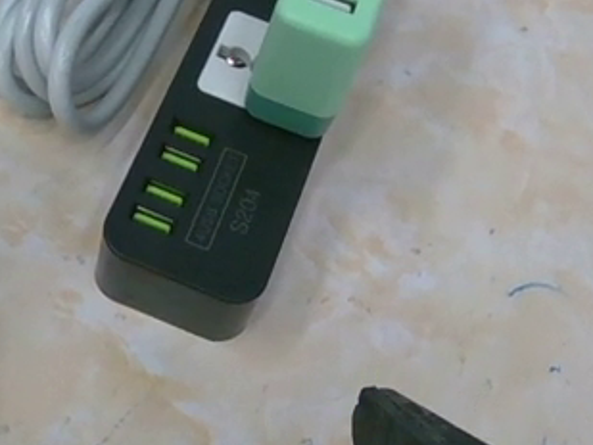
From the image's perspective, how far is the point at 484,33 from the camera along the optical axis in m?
0.334

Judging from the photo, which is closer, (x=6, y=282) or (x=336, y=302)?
(x=6, y=282)

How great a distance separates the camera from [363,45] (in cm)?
21.8

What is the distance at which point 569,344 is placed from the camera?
28.2 centimetres

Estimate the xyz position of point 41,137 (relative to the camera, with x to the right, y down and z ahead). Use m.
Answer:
(-0.084, -0.028, 0.266)

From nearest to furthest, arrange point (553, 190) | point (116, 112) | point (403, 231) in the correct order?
point (116, 112)
point (403, 231)
point (553, 190)

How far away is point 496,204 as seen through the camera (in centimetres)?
30.0

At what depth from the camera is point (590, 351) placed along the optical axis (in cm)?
28.3

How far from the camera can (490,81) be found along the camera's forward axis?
1.063 feet

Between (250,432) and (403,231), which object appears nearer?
(250,432)

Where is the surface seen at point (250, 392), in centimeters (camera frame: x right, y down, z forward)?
(-1.4, 5.1, 24.6)

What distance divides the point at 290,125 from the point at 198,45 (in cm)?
4.1

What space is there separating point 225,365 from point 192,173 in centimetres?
5.8

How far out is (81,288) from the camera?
0.247 metres

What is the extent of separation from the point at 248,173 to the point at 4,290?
81 millimetres

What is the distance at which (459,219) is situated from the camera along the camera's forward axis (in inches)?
11.53

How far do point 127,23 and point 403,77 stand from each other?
0.103 meters

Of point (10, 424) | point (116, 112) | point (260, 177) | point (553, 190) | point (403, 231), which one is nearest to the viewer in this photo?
point (10, 424)

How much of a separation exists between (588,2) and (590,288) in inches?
4.90

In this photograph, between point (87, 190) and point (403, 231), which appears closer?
point (87, 190)

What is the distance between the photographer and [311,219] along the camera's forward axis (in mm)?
278

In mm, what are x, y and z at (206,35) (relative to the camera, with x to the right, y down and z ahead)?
(-29, -58, 264)

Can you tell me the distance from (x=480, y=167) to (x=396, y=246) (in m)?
0.047
